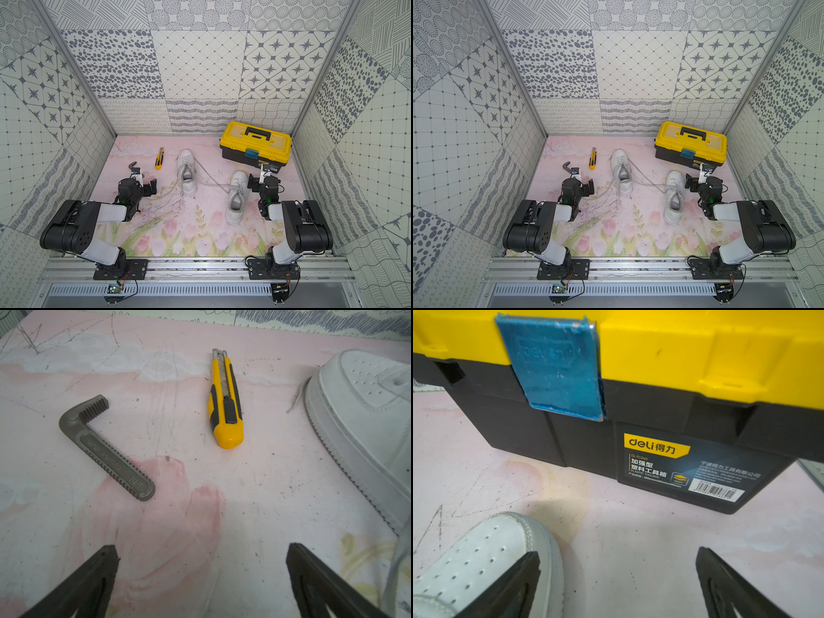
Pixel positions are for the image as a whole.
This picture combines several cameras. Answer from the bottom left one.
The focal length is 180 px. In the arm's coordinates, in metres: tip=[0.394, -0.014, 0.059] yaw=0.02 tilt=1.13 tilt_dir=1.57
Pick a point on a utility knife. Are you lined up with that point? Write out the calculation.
Utility knife: at (225, 406)
Going straight down, the gripper lands at: (199, 567)
Offset right in the image ≈ 0.025 m
Offset up in the image ≈ 0.135 m
Image right, in the arm's axes = (cos(yaw), sin(yaw)) = (cos(0.02), sin(0.02)) = (1.000, 0.020)
Image up, in the arm's axes = (-sin(yaw), cos(yaw)) = (-0.020, 1.000)
Move = offset right × image right + offset up × image up = 0.025 × (1.000, 0.020) + 0.135 × (-0.020, 1.000) = (0.022, 0.136) m
Goal = tip + move = (0.394, -0.014) + (0.022, 0.136) = (0.416, 0.122) m
Distance to move = √(0.022² + 0.136²) = 0.138 m
Lined up (within 0.02 m)? 0.138 ≥ 0.02, so no
